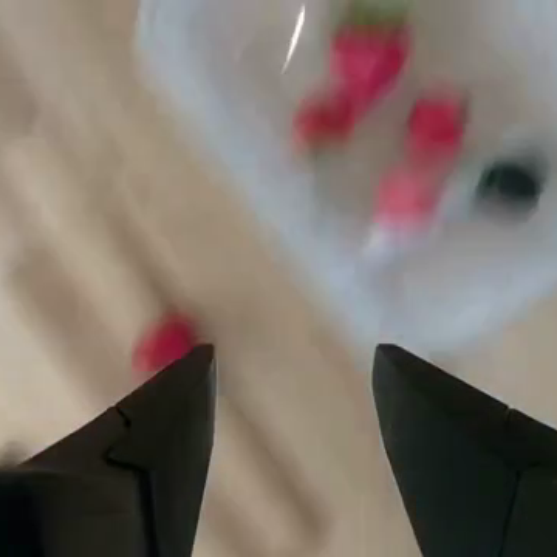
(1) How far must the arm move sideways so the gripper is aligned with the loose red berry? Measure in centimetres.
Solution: It comes to 6 cm left.
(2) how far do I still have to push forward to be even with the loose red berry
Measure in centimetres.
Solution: I'd say 14 cm.
